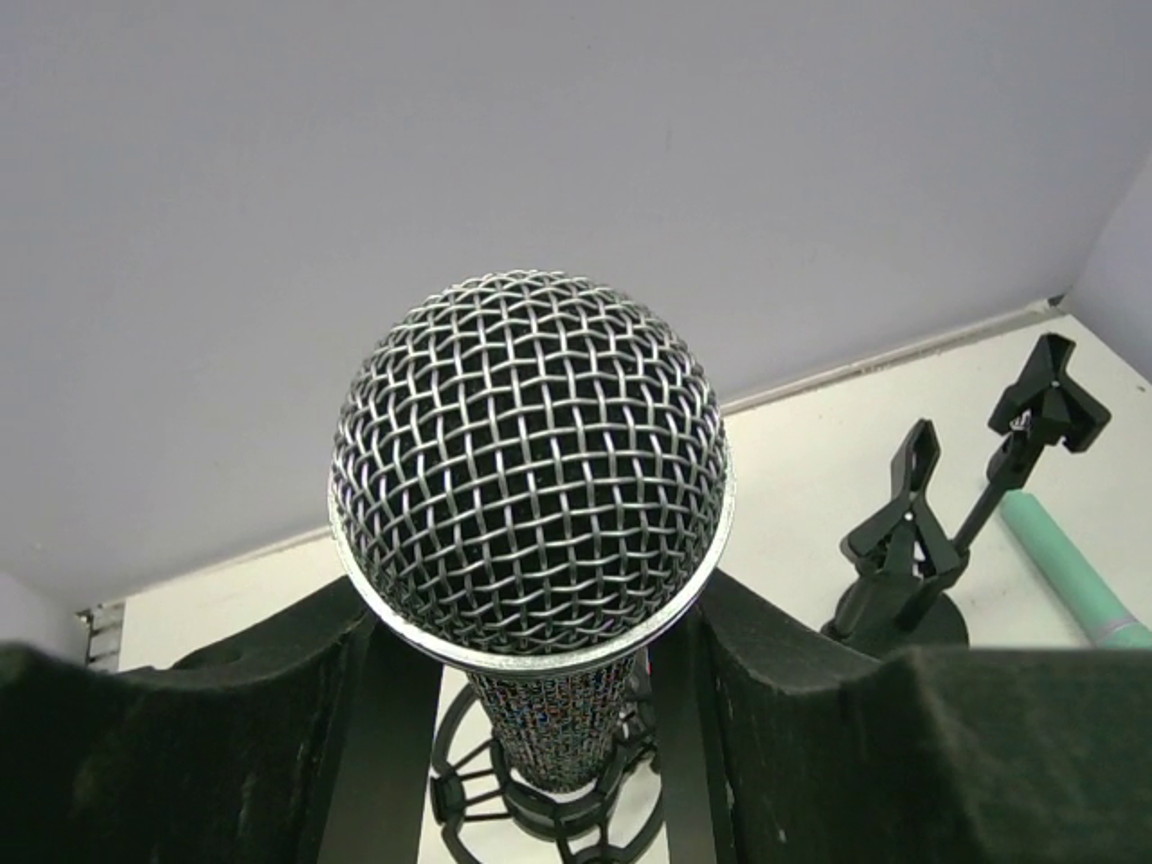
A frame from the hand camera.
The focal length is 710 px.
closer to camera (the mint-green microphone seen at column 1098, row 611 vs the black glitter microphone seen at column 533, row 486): The black glitter microphone
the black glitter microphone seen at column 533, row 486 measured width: 5.4 centimeters
